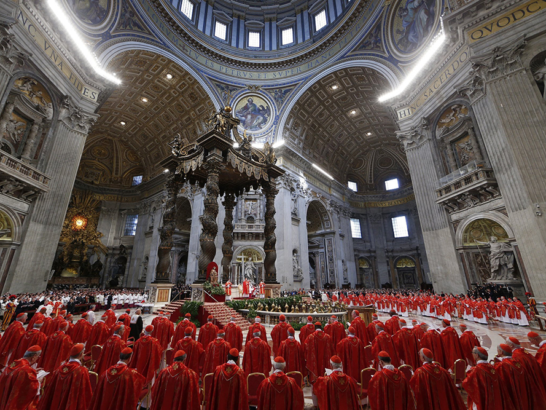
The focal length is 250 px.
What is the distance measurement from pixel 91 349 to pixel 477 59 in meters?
15.1

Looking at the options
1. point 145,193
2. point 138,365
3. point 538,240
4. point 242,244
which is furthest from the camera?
point 145,193

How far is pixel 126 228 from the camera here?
24.2 meters

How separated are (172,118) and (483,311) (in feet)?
73.6

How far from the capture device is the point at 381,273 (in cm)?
2530

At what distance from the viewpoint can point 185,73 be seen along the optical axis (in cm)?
1816

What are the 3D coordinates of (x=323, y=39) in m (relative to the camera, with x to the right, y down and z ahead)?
(3.85, -12.76, 19.43)

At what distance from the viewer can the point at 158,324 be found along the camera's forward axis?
4704 mm

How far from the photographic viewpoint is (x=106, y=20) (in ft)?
45.3

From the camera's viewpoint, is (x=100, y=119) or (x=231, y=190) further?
(x=100, y=119)

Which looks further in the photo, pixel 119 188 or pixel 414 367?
pixel 119 188

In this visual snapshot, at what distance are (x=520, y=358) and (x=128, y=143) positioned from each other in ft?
90.8

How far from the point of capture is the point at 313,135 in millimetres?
23031

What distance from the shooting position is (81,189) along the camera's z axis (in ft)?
76.4

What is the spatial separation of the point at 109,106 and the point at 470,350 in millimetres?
24123

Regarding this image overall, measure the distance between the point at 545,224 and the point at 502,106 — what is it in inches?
176

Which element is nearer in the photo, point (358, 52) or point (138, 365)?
point (138, 365)

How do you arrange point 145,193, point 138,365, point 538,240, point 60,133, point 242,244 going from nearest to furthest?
point 138,365, point 538,240, point 60,133, point 242,244, point 145,193

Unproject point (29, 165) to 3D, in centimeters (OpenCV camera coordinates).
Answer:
(-968, -156, 972)

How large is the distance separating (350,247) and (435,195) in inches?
480

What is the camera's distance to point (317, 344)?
12.8ft

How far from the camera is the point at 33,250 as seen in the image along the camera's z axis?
9834mm

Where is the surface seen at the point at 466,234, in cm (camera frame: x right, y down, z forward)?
(868, 133, 1152)
